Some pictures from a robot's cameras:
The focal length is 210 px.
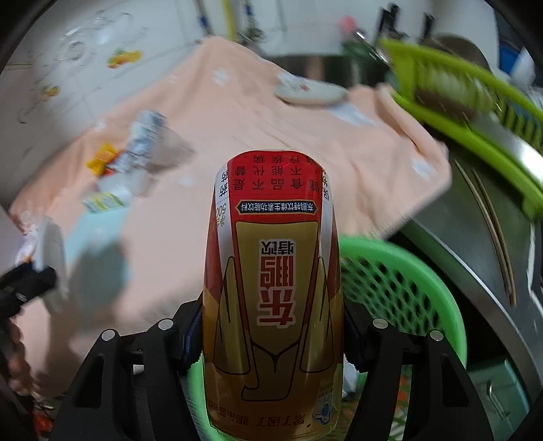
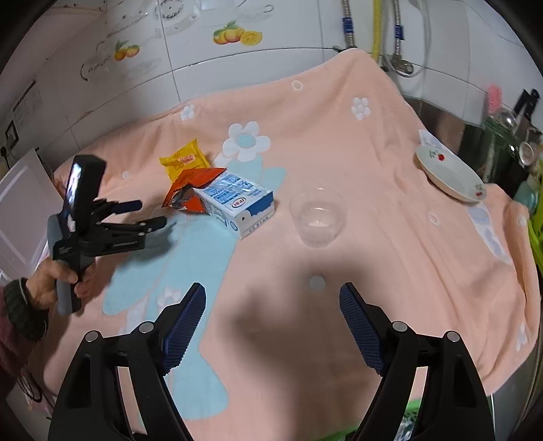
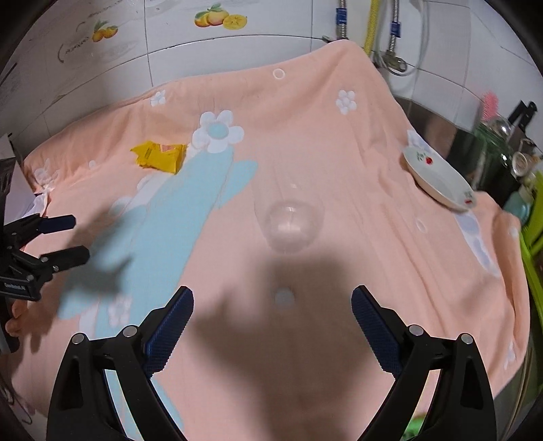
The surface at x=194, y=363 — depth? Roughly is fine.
The estimated depth of the surface at x=194, y=363 from the camera is 14 cm.
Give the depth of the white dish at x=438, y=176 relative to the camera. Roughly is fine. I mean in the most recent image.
The white dish at x=438, y=176 lies at roughly 32 cm from the camera.
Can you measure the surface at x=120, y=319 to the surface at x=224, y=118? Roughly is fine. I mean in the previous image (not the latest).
The distance separating the surface at x=120, y=319 and the surface at x=224, y=118 is roughly 40 cm.
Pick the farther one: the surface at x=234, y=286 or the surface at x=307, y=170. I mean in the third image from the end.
Between the surface at x=234, y=286 and the surface at x=307, y=170, the object deeper in the scene is the surface at x=307, y=170.
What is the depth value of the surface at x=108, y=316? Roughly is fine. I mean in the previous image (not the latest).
Relative to the camera, the surface at x=108, y=316 sits at a depth of 20 cm.
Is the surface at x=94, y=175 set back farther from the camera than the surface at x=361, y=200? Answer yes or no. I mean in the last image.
yes
